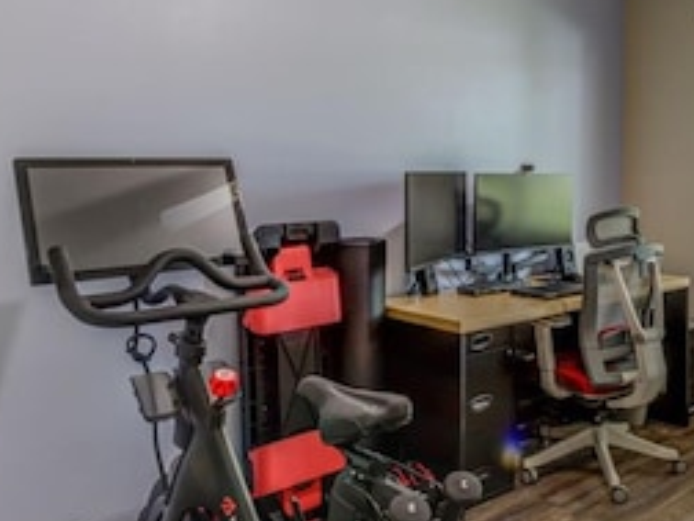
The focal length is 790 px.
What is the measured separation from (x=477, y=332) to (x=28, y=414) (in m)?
1.52

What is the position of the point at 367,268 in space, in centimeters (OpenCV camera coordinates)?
(10, 2, 312)

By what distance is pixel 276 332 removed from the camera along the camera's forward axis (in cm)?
292

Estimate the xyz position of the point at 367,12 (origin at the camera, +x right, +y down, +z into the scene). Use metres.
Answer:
(0.10, -1.08, 3.41)

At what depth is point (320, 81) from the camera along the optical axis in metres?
3.32

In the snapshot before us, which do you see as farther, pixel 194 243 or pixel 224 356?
pixel 224 356

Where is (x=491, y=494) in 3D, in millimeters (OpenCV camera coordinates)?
(618, 963, 3295)

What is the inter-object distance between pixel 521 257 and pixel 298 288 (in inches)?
63.7

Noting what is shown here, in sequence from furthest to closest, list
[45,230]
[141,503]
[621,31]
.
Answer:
[621,31] > [141,503] > [45,230]

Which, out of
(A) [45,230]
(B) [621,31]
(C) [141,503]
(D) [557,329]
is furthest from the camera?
(B) [621,31]

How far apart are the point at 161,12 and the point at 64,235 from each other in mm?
932

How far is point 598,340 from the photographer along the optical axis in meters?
3.23

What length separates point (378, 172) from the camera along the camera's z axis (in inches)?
139

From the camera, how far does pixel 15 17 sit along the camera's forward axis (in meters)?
2.67

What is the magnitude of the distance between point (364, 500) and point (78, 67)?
1.81 metres

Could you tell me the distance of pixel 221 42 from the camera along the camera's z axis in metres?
3.07

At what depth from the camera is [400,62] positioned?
3540 millimetres

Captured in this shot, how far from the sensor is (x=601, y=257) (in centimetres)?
313

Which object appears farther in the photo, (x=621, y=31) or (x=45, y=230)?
(x=621, y=31)

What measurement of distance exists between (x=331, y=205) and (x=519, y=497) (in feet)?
4.77

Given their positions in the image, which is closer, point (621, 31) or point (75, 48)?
point (75, 48)

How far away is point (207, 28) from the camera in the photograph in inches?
119

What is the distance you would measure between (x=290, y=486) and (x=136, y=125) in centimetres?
138
